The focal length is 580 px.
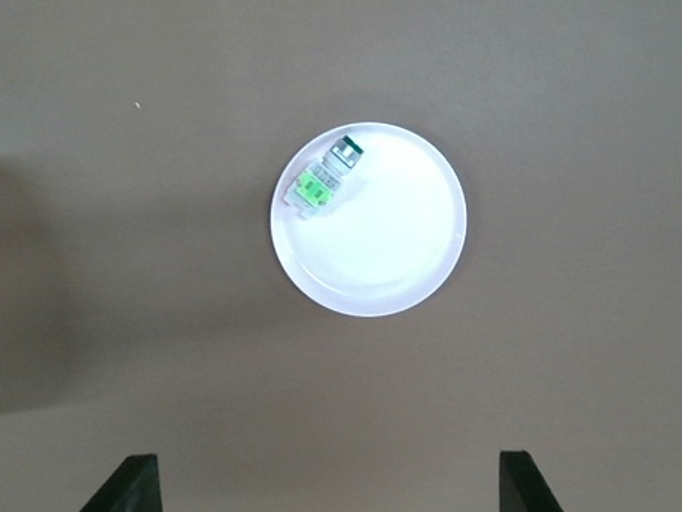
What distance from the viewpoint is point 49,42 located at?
533 mm

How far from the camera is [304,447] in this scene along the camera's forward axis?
0.61m

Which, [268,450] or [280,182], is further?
[268,450]

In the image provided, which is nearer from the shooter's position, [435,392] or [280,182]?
[280,182]

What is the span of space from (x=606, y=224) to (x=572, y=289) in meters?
0.07

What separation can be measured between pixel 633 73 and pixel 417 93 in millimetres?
204

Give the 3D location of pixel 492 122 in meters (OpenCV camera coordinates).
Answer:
(0.143, -0.126, 0.537)

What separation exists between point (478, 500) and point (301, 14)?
0.53 meters

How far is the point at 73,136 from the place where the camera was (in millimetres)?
549

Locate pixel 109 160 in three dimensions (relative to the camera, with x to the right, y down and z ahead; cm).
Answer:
(-21.8, -9.1, 55.3)

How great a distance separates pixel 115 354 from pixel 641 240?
1.767ft

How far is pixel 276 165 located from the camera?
55.0 centimetres

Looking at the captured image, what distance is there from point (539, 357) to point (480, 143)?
0.23 metres

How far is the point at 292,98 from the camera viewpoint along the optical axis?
538 mm

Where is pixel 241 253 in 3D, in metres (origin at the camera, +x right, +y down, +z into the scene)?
(-0.096, -0.002, 0.568)

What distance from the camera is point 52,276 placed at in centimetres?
57.7

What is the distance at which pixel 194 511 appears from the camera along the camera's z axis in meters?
0.62

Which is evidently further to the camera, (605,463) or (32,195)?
(605,463)

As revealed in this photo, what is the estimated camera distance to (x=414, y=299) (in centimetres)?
55.6

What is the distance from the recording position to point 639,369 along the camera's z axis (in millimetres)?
582

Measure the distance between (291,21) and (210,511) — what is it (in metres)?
0.51
